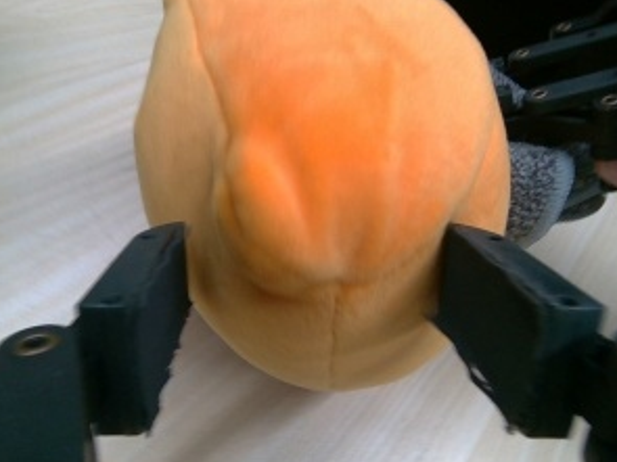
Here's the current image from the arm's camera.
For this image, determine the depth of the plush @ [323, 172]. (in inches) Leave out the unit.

3.8

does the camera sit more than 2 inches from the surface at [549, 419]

yes

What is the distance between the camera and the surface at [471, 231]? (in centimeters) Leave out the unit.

9.7

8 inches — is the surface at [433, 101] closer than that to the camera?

yes

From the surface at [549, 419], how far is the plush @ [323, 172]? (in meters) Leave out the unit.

0.060

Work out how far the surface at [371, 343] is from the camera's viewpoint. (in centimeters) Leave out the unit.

10.2

